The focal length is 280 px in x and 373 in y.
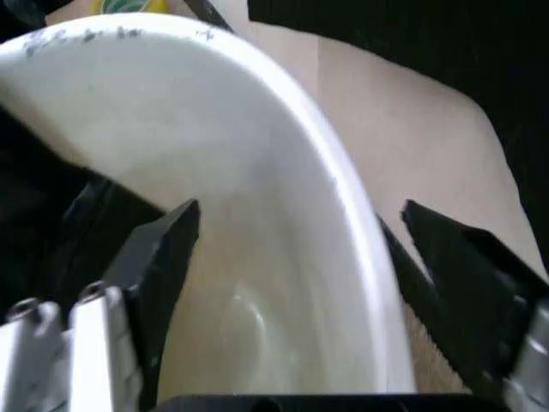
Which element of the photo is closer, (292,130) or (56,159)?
(292,130)

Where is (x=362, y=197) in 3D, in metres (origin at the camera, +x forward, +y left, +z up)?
(0.102, -0.034, 0.002)

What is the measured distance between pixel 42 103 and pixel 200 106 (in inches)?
3.67

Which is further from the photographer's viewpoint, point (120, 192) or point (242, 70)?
point (120, 192)

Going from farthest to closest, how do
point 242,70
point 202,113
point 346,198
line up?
point 202,113, point 242,70, point 346,198

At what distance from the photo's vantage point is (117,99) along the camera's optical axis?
0.540 ft

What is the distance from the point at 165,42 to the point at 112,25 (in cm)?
3.0

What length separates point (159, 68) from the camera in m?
0.152

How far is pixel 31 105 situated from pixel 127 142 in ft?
0.169

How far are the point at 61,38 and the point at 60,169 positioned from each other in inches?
2.72

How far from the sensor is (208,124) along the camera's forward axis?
0.167 metres

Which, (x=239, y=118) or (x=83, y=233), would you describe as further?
(x=83, y=233)

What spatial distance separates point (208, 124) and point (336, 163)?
0.091m

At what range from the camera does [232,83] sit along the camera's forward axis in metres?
0.136

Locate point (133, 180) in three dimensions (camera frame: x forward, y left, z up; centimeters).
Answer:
(19.8, 9.8, 1.4)

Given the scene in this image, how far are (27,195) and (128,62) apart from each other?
0.099 meters

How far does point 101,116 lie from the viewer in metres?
0.170

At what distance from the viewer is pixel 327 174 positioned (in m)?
0.108

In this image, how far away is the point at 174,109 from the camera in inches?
6.63

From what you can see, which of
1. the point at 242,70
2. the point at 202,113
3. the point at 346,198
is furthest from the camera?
the point at 202,113

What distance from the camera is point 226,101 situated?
0.148m

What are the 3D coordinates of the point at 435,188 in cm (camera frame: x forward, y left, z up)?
(21.8, -13.0, 1.1)

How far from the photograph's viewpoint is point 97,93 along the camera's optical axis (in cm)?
16.2
